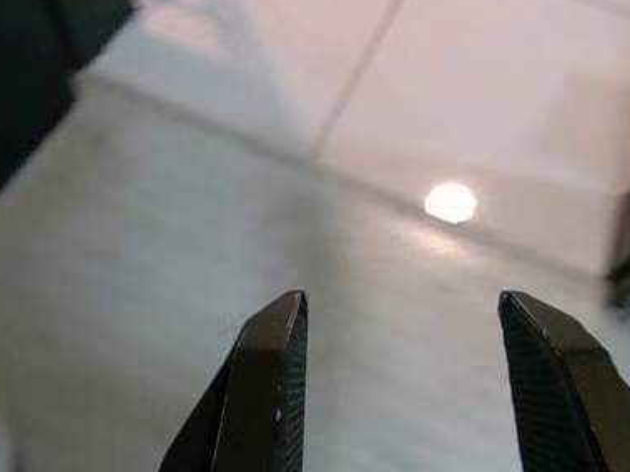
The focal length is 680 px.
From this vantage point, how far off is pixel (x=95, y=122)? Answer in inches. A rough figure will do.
36 in

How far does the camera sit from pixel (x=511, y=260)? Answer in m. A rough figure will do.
0.85 m

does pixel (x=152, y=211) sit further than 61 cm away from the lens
yes

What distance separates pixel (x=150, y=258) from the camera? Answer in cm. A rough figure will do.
85 cm

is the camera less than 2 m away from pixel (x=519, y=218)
yes

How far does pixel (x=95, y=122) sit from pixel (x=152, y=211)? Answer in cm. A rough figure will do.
16 cm

